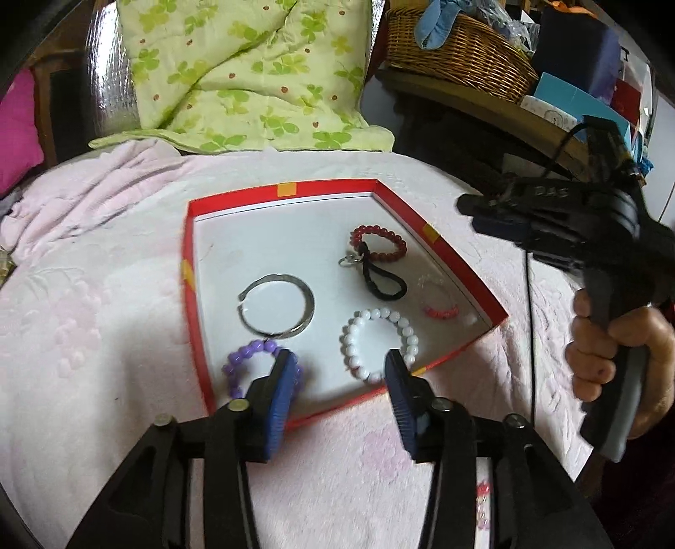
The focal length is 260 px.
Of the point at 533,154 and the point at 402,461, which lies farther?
the point at 533,154

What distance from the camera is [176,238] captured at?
0.259 meters

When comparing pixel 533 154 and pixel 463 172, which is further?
pixel 463 172

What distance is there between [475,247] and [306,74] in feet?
2.231

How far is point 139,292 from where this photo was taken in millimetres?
200

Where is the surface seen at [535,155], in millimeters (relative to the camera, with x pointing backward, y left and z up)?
(-554, -624, 424)

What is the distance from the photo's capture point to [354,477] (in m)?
0.135

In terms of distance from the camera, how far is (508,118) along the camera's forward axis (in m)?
0.376

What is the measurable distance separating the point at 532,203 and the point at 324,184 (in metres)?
0.265

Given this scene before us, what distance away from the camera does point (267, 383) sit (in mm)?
92

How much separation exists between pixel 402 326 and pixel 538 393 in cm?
16.9

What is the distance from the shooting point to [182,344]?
7.07 inches

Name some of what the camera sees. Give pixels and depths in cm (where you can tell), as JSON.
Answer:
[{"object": "pink blanket", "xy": [105, 262]}, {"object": "red-rimmed box lid", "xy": [187, 237], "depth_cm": 22.7}, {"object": "white bead bracelet", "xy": [375, 338]}, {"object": "purple bead bracelet", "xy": [249, 368]}]

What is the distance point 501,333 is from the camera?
0.241 meters

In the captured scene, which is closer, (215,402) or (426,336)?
(215,402)

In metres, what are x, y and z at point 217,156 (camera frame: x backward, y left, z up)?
(-0.441, 0.245, 0.273)

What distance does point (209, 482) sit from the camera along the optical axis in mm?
44

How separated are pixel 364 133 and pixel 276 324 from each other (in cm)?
58.3
